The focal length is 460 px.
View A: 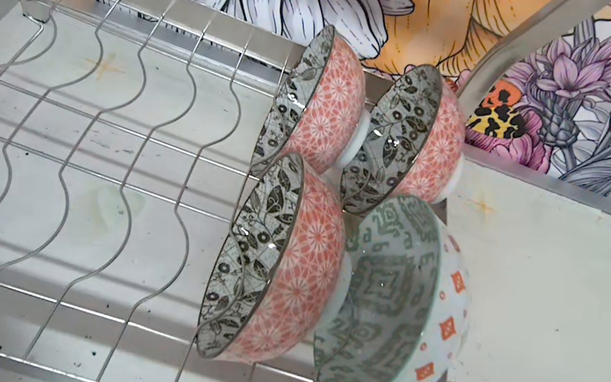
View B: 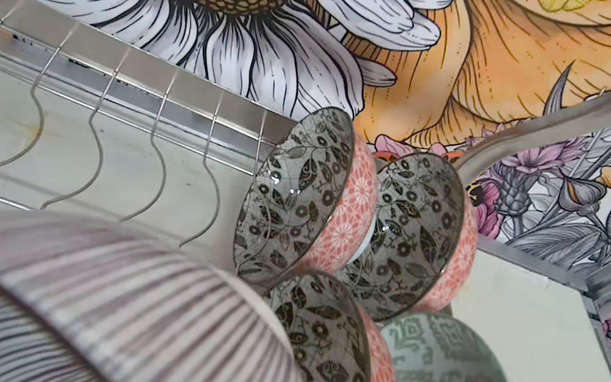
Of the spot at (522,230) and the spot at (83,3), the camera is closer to the spot at (83,3).
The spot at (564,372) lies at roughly 44.9 cm from the camera.
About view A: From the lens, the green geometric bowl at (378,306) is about 31.5 cm away.
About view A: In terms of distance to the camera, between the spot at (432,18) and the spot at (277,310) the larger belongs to the spot at (432,18).
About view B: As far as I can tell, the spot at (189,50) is 38.8 cm from the camera.
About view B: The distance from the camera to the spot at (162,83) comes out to 33.2 cm.
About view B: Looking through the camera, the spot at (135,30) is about 37.6 cm away.
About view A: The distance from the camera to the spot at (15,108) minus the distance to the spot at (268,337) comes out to 14.6 cm.
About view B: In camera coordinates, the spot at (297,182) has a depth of 34.5 cm.
